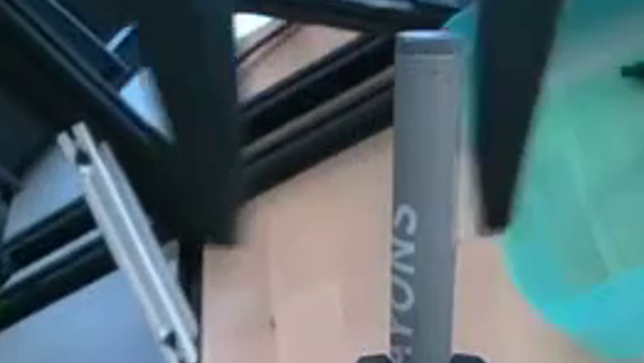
Seen from the camera, the grey crayon at pixel (x=408, y=280) lies at a depth of ten centimetres.
Point (x=413, y=62) is at a depth of nine centimetres.
Seen from the camera, point (x=428, y=339) lies at a depth of ten centimetres.
Looking through the camera, point (x=354, y=20) is about forty-four centimetres away.
Depth-wise, of point (x=124, y=265) and point (x=502, y=302), the nearer is point (x=502, y=302).
distance from point (x=124, y=265) to the grey crayon at pixel (x=408, y=280) is roughly forty centimetres
